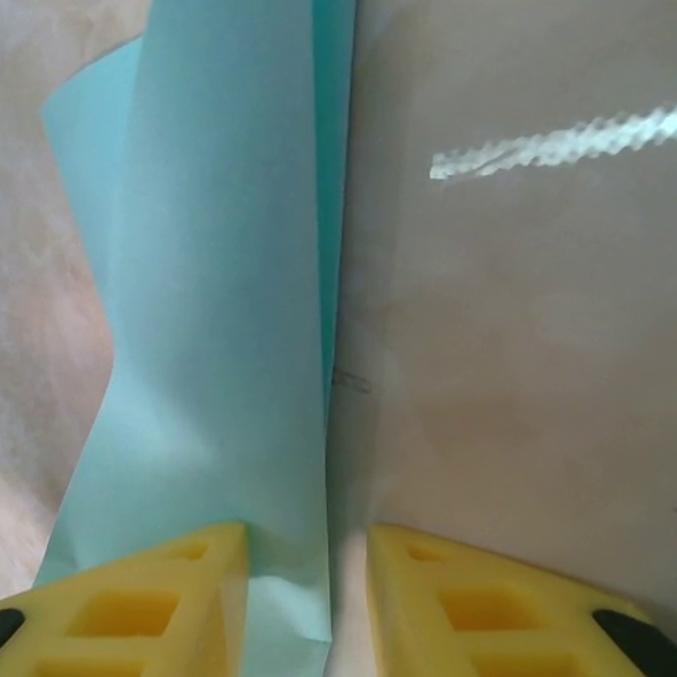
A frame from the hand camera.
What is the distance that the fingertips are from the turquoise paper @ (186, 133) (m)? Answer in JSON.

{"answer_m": 0.066}

